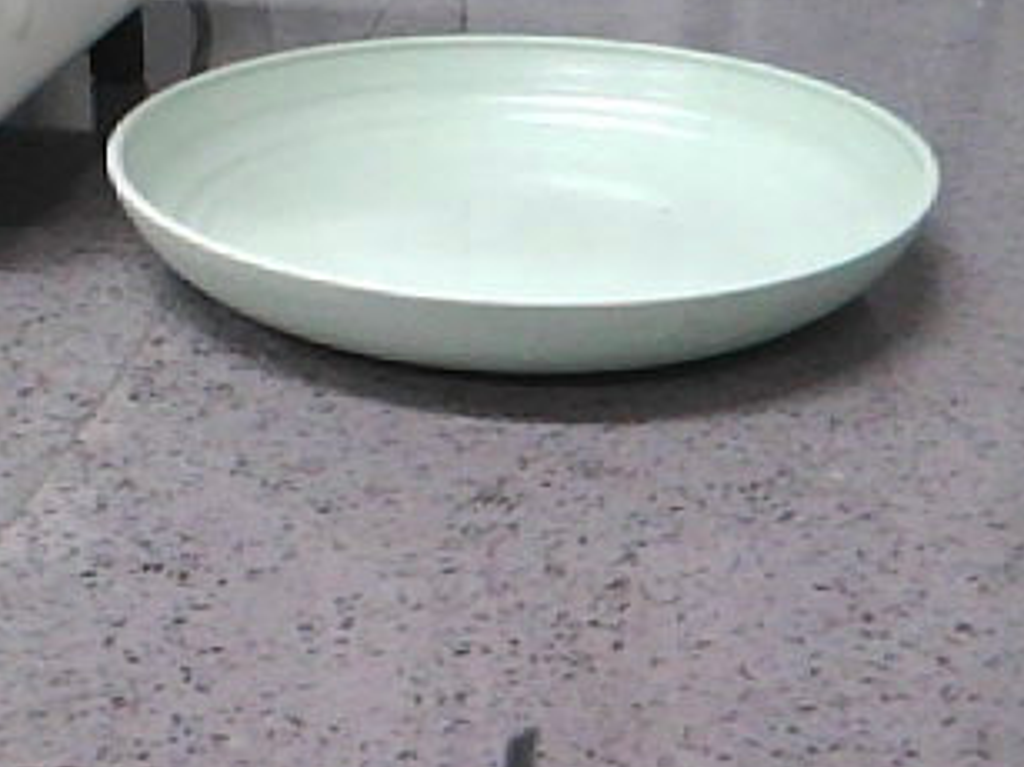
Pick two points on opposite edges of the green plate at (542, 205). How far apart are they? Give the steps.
Physical span ≈ 18.0 cm
Opposite edges: (125, 205), (928, 205)
Span in pixels = 928 − 125 = 803 px
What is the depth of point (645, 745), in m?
0.24
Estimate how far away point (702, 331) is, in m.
0.33
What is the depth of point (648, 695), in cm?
25.3
